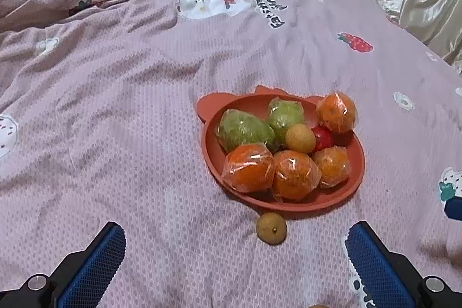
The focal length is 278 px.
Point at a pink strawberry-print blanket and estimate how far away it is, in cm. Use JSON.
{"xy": [100, 115], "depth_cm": 23.8}
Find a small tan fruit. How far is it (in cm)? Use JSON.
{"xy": [300, 138], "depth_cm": 22.9}
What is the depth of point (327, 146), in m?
0.26
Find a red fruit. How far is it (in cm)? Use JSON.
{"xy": [322, 137], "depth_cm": 25.5}
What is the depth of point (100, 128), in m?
0.23
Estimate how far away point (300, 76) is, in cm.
32.4
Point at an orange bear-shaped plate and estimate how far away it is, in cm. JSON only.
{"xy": [212, 155], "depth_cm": 23.2}
